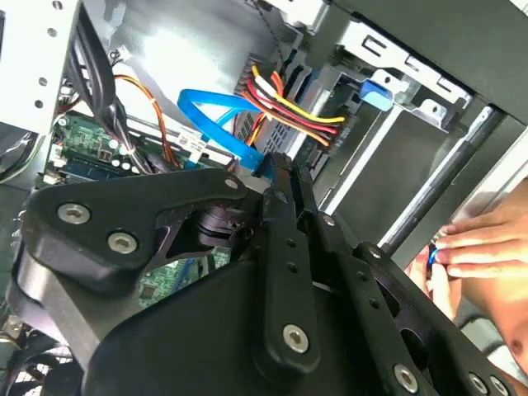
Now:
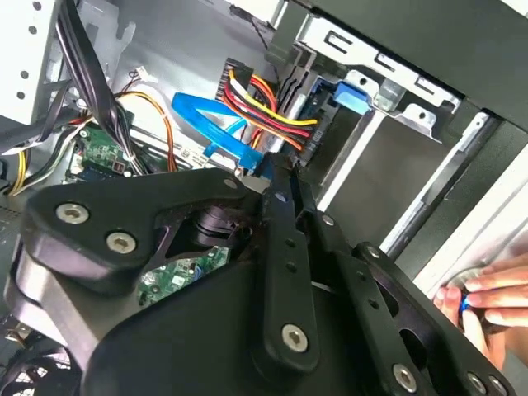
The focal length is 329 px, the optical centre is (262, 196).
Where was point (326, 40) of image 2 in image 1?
[363, 44]
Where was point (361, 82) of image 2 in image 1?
[386, 81]
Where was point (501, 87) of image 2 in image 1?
[508, 86]
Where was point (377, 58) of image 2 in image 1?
[406, 61]
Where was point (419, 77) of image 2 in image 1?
[441, 78]
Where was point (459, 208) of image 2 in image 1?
[462, 191]
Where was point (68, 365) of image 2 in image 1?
[70, 358]
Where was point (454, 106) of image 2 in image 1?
[466, 101]
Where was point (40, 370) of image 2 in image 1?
[39, 366]
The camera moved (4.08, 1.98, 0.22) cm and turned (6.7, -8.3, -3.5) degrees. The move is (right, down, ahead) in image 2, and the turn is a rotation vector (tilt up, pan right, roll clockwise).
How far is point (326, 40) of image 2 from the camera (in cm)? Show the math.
In image 1: (363, 44)
Lens distortion: small
Without the rotation = (363, 44) rotated by (-6.7, 8.3, 3.5) degrees = (420, 89)
Parallax in x = 420 - 326 = 94 px
Pixels from centre = 420 - 262 = 158 px
Depth = (focal length * move right - pixels from centre * move ahead) / parallax = (329 * 4.08 - 158 * 0.22) / 94 = (1342.32 - 34.76) / 94 = 1307.56 / 94 = 13.9 cm
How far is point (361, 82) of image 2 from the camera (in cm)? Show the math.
In image 1: (386, 81)
Lens distortion: small
Without the rotation = (386, 81) rotated by (-6.7, 8.3, 3.5) degrees = (445, 126)
Parallax in x = 445 - 361 = 84 px
Pixels from centre = 445 - 262 = 183 px
Depth = (focal length * move right - pixels from centre * move ahead) / parallax = (329 * 4.08 - 183 * 0.22) / 84 = (1342.32 - 40.26) / 84 = 1302.06 / 84 = 15.5 cm
